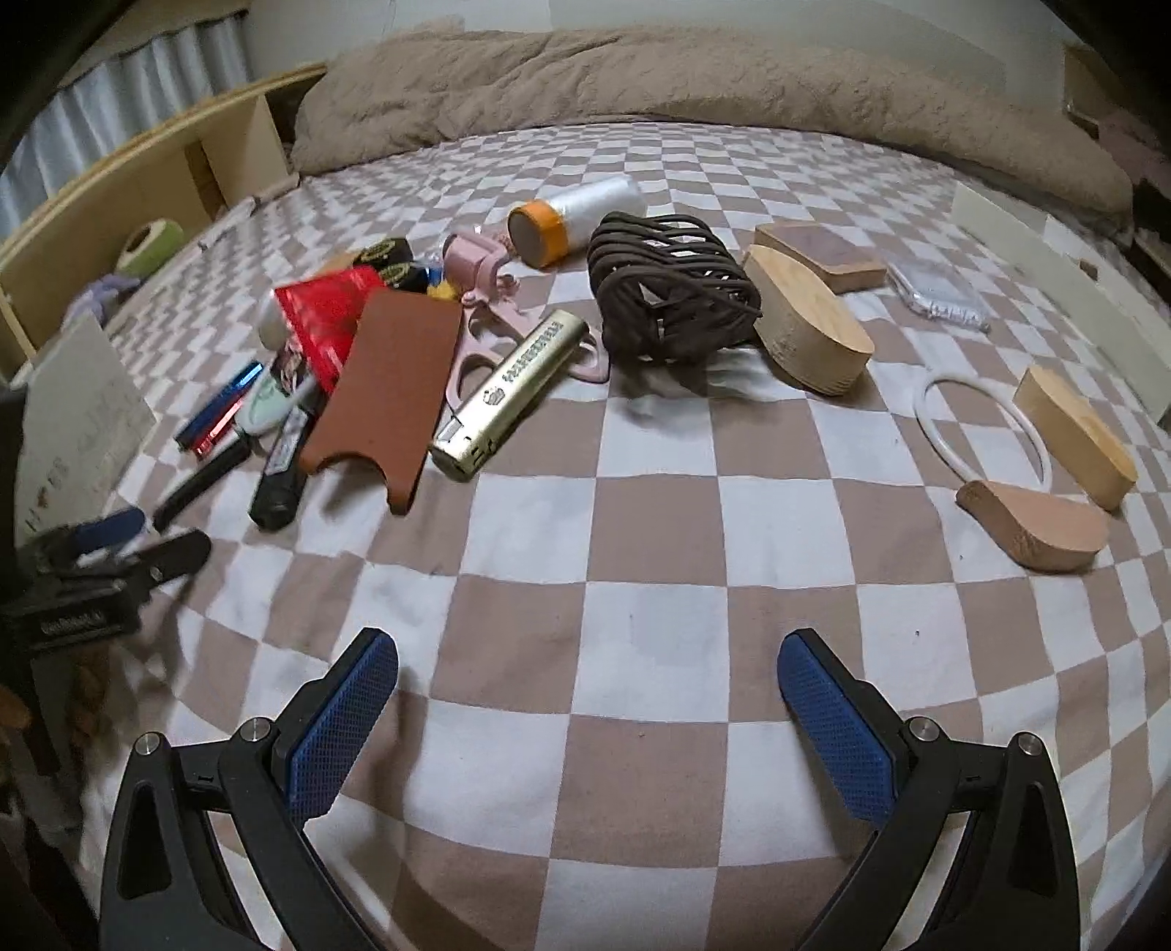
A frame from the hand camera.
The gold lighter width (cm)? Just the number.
2.0
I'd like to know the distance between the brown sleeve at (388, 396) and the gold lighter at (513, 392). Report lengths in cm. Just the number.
5.0
